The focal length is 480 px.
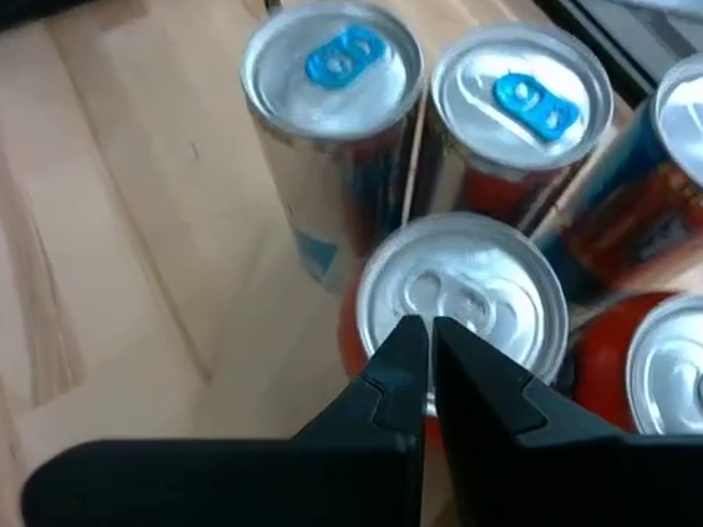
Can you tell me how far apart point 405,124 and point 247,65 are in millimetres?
48

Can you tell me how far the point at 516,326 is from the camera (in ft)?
0.383

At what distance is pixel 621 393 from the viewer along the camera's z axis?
116 millimetres

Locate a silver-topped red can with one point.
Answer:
[463, 298]

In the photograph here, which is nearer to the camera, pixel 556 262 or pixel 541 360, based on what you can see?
pixel 541 360

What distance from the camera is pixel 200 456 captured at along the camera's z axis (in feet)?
0.116

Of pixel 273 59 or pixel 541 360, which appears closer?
pixel 541 360

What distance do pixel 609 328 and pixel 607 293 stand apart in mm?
67

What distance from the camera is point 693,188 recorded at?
12.3cm

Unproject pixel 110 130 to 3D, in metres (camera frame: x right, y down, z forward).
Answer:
(-0.168, -0.093, 0.349)

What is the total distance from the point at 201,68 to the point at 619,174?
1.040 ft

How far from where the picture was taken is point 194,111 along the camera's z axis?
0.352 metres

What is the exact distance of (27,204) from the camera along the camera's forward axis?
330 mm

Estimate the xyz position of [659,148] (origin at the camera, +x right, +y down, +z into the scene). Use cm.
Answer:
(8.7, -3.2, 12.7)

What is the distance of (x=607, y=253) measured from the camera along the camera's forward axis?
0.169 meters

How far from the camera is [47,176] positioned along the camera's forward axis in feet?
1.105

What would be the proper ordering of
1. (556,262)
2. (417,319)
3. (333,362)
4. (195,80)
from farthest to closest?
(195,80) > (333,362) > (556,262) > (417,319)

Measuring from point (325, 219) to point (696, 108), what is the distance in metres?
0.121
